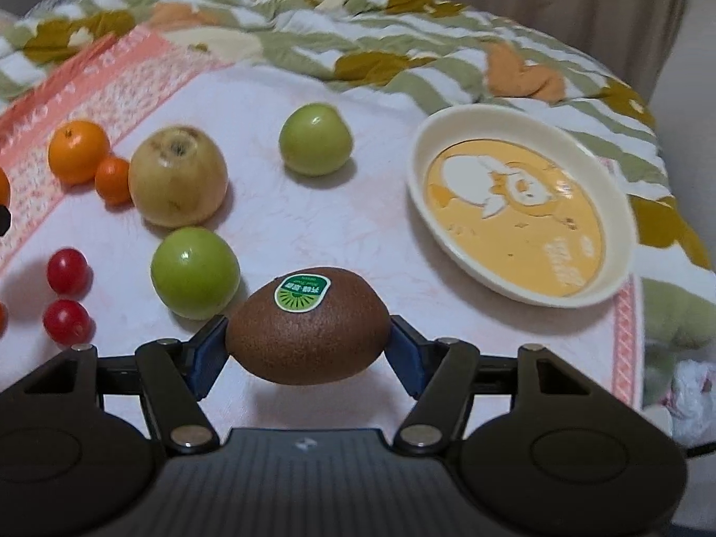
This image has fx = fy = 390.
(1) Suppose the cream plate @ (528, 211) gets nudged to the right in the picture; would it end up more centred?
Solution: no
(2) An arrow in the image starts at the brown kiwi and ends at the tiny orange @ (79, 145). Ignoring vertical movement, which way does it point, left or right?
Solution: left
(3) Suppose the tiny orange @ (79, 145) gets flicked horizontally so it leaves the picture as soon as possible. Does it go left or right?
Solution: left
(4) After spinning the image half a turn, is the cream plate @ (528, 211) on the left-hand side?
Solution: yes
